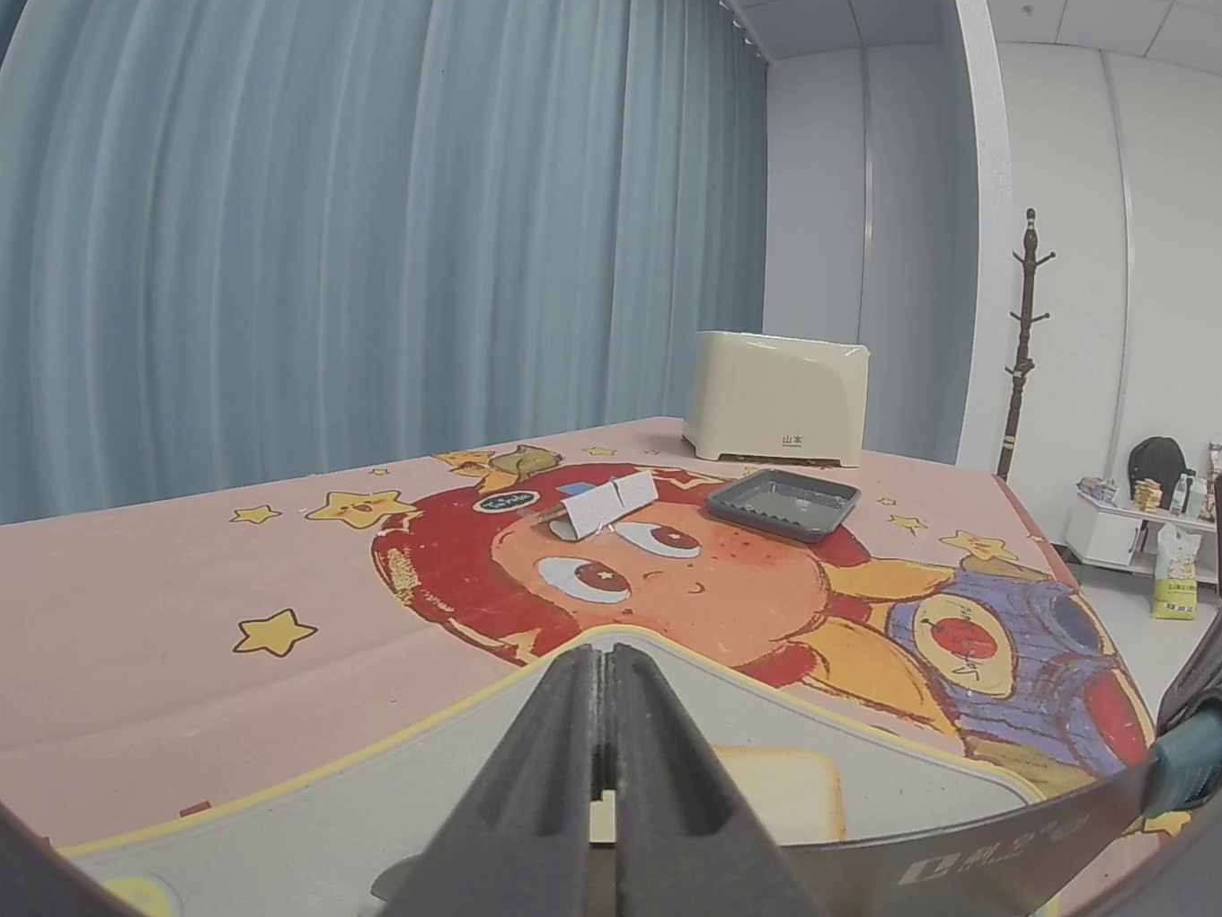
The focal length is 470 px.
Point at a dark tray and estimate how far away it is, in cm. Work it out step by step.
Location: (819, 504)
Opposite edges: (726, 486), (843, 518)
Size in the image = sqrt((843 - 726)**2 + (518 - 486)**2) = 121 px
Physical size ~ 10.7 cm
Depth = focal length * physical size / size in the image = 470 * 10.7 / 121 = 41.6 cm
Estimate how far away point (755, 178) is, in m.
2.44
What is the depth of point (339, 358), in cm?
86.4
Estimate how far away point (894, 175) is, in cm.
215.9
